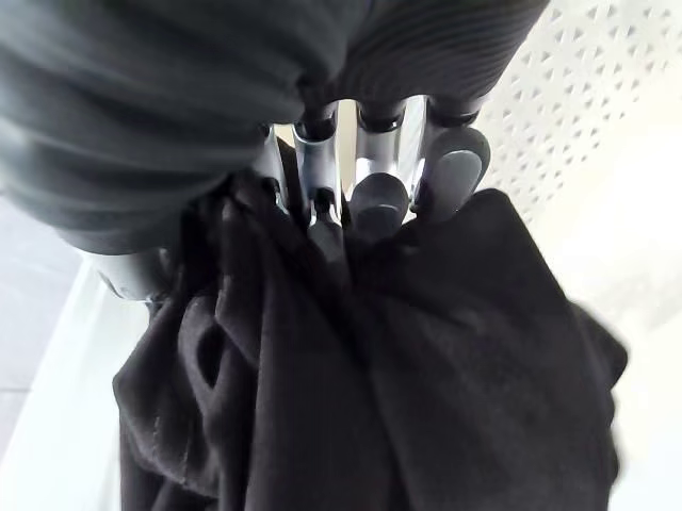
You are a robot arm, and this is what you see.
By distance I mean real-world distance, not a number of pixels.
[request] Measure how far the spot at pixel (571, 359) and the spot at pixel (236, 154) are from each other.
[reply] about 93 millimetres
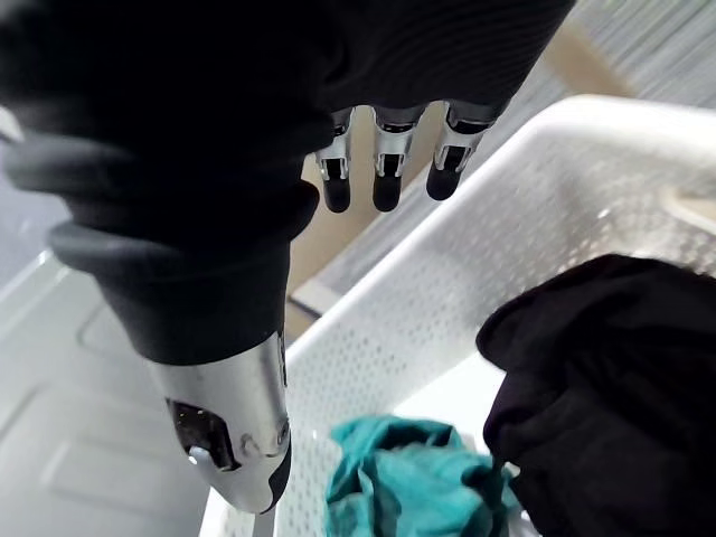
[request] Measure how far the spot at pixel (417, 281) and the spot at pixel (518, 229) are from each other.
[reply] about 82 millimetres
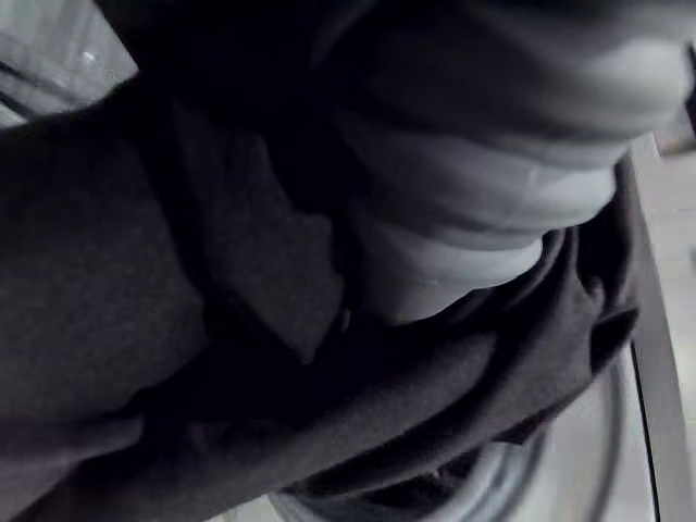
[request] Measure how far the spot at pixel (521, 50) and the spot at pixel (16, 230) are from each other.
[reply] about 81 millimetres
